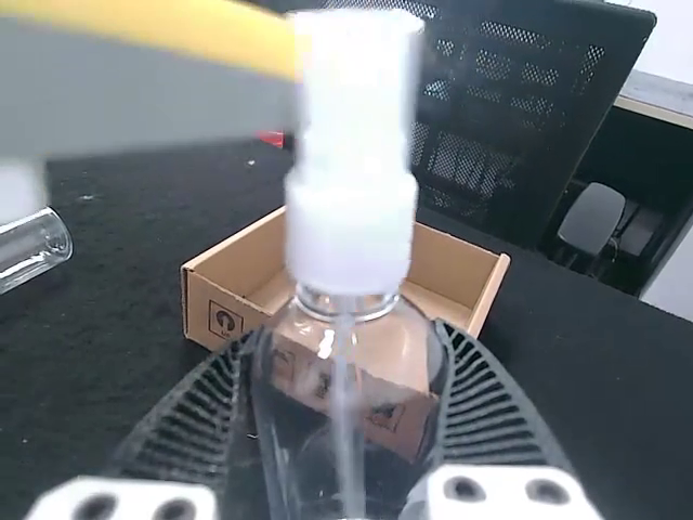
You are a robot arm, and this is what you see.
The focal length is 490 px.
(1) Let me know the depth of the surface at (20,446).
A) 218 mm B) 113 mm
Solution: A
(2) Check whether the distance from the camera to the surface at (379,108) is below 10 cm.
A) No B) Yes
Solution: B
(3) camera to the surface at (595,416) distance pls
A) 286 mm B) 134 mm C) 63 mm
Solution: A
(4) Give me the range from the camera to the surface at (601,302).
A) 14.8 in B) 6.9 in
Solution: A
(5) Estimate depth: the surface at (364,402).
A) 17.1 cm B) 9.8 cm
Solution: B
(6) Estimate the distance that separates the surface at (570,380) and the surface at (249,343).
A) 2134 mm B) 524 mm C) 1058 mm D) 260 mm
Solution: D
